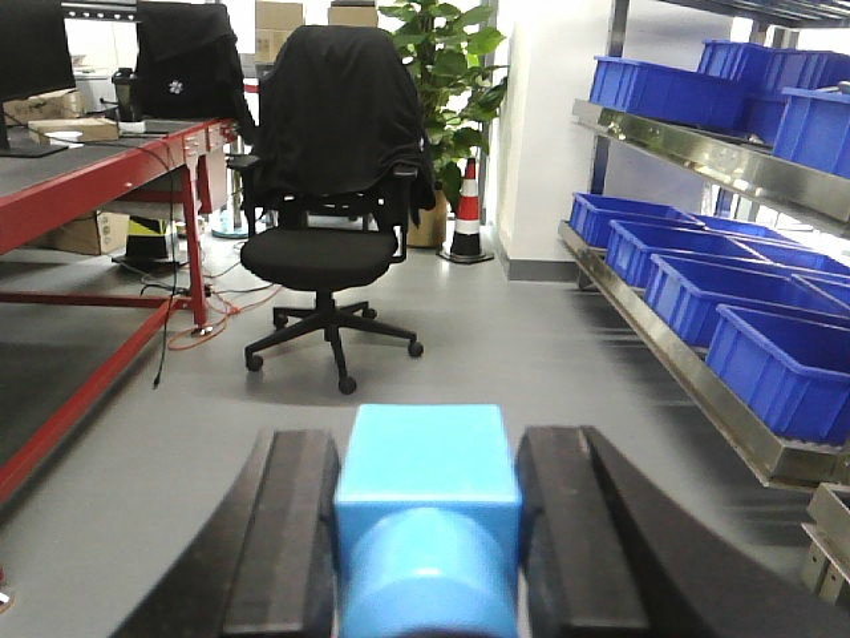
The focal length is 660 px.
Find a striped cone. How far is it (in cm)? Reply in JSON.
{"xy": [465, 251], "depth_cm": 334.9}
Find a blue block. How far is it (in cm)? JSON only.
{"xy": [426, 501], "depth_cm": 9.0}
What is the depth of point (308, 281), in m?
2.04
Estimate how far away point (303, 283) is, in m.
2.05
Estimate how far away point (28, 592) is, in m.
1.37
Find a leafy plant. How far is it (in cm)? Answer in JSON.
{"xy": [444, 40], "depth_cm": 305.0}
